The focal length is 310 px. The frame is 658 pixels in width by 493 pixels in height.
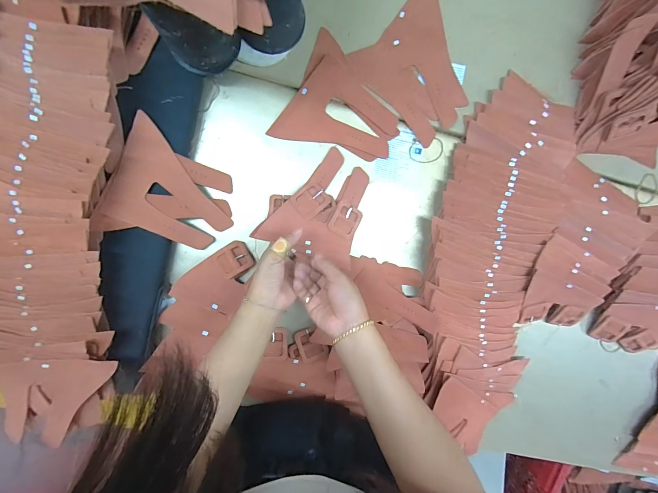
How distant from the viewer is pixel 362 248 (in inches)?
20.45

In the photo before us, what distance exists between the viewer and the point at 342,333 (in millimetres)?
388

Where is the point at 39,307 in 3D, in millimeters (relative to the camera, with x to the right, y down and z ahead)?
(-389, 81, 417)

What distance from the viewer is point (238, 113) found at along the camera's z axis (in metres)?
0.475

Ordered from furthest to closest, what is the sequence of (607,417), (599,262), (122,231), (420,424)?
1. (607,417)
2. (599,262)
3. (122,231)
4. (420,424)

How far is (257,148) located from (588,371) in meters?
0.715

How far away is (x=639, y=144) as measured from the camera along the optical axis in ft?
1.670

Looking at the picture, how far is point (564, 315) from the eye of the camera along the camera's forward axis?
20.99 inches

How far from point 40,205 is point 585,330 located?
86.9cm

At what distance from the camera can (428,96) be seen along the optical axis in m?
0.486

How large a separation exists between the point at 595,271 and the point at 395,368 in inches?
15.69

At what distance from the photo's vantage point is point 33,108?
374 millimetres

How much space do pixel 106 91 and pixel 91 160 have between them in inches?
3.42

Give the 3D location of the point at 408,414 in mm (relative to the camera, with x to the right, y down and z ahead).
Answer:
(86, 181, 335)

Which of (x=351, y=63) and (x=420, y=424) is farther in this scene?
(x=351, y=63)

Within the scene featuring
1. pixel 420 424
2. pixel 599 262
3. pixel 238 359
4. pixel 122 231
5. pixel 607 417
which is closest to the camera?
pixel 420 424

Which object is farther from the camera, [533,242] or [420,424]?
[533,242]

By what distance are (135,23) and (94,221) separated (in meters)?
0.268

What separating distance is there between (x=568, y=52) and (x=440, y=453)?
0.612m

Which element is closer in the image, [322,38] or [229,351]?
[229,351]

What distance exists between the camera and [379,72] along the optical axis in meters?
0.479

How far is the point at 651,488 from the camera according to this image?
827mm

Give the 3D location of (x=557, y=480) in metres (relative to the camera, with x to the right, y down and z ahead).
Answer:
(0.595, 0.610, 0.810)
